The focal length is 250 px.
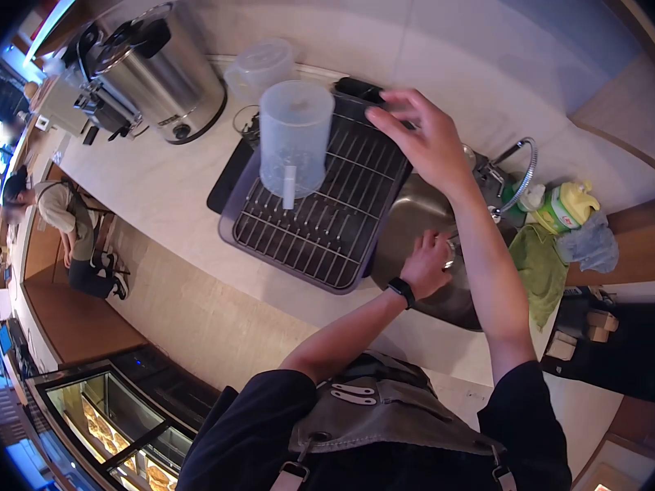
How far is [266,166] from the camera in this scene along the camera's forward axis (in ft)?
1.615

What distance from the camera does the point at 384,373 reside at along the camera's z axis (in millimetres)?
452

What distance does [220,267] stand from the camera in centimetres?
60.4

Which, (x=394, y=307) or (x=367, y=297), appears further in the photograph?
(x=367, y=297)

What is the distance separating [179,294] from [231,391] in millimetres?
1469

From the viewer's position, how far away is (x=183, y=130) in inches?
23.21

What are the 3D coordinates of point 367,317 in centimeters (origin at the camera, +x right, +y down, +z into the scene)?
(6.9, 12.2, 41.5)

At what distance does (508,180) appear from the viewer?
58.8 centimetres

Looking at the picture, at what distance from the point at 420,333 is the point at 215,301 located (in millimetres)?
1317

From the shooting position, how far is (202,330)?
144.0 cm

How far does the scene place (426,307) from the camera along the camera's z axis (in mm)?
794

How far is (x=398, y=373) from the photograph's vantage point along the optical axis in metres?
0.452

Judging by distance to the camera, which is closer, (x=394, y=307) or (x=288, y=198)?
(x=394, y=307)

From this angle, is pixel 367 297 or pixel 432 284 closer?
pixel 432 284

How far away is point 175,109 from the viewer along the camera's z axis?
0.545 metres

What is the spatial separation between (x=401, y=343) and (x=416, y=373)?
9.9 centimetres

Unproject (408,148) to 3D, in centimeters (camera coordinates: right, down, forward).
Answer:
(8.7, -10.5, 25.0)

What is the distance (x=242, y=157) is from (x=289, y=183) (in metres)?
0.264

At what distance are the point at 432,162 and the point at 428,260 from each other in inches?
10.11

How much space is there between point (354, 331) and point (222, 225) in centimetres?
34.8

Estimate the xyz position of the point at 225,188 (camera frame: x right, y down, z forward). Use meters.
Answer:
(-0.273, -0.153, 0.620)
